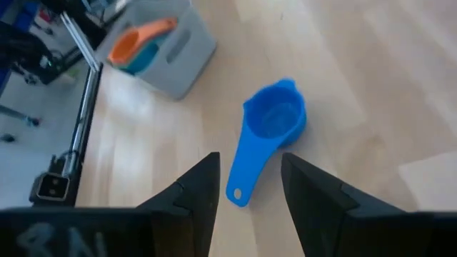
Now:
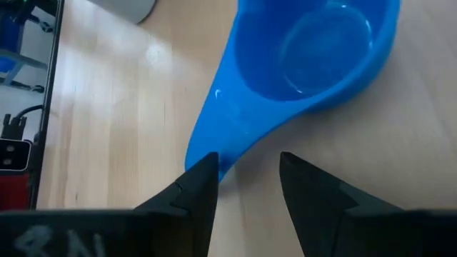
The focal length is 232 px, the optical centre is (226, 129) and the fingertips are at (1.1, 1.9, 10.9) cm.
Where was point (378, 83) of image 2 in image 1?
[305, 138]
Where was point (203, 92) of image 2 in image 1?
[230, 141]
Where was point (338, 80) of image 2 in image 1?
[289, 130]
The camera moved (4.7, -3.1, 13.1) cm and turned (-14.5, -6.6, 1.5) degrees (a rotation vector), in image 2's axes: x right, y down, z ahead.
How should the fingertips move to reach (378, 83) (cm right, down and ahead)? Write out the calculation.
Match in image 1: (305, 138)
Lens distortion: small
Corrected for the turn = (305, 138) rotated by (14.5, 6.6, -1.5) degrees = (338, 75)
Parallax in x = 338 - 378 = -40 px
Pixels from centre = 338 - 226 = 112 px
Depth = (focal length * move right - pixels from centre * move ahead) / parallax = (232 * 4.7 - 112 * 13.1) / (-40) = (1090.4 - 1467.2) / (-40) = -376.8 / (-40) = 9.4 cm
Right of the camera = (x - centre x) * depth / focal length = (378 - 226) * 9.4 / 232 = 6.2 cm
Down from the camera = (y - centre y) * depth / focal length = (83 - 129) * 9.4 / 232 = -1.9 cm
From the fingertips = (right, down, depth) - fingertips = (6.2, -1.9, 9.4) - (1.1, 1.9, 10.9) = (5.1, -3.8, -1.5) cm
Between the fingers? no
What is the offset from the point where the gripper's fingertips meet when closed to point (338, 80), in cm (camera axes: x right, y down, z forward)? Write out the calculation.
Match in image 1: (289, 130)
Lens distortion: too large to triangulate
Depth ≈ 10.1 cm
Right of the camera = (x - centre x) * depth / focal length = (338 - 226) * 10.1 / 232 = 4.9 cm
Down from the camera = (y - centre y) * depth / focal length = (80 - 129) * 10.1 / 232 = -2.1 cm
From the fingertips = (right, down, depth) - fingertips = (4.9, -2.1, 10.1) - (1.1, 1.9, 10.9) = (3.8, -4.0, -0.8) cm
Between the fingers? no
